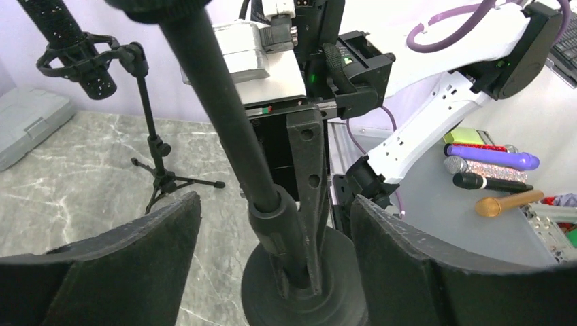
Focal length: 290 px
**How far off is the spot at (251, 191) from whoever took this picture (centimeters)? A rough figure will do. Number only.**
12

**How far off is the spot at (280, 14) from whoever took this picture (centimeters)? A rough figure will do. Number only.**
20

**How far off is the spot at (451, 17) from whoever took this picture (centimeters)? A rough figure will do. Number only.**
31

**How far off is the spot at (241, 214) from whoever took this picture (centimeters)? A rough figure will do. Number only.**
58

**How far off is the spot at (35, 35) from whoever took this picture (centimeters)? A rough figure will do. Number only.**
58

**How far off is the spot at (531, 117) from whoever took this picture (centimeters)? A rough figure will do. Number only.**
98

